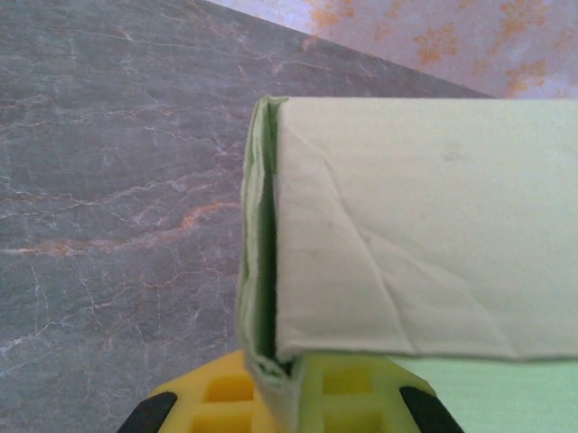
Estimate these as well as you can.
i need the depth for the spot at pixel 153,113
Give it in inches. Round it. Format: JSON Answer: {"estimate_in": 11}
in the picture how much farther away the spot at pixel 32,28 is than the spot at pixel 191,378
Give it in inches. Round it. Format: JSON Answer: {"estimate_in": 8}
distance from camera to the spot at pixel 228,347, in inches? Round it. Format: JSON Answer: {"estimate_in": 8}
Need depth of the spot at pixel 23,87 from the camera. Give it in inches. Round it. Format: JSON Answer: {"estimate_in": 10}
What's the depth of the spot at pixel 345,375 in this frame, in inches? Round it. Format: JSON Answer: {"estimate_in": 3}
